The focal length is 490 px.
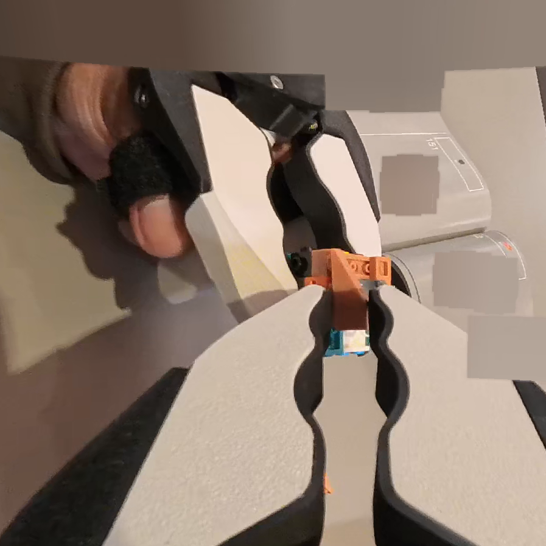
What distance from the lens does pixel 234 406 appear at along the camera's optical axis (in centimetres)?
8.7

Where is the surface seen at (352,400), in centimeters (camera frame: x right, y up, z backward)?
(5.2, -8.1, -29.5)

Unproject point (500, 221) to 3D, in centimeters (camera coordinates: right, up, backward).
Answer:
(19.9, 4.3, -40.5)

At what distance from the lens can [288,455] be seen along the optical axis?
7.6 cm

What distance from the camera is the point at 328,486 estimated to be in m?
0.269

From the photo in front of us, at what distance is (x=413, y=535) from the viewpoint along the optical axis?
6.4cm

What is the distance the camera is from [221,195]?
0.155 metres

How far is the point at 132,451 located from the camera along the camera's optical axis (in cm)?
8.0

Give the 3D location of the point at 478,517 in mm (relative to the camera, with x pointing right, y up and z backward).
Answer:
(29, -35, -62)

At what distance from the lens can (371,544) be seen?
0.267 meters

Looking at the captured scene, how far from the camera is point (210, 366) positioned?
98mm

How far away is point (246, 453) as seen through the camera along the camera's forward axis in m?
0.077
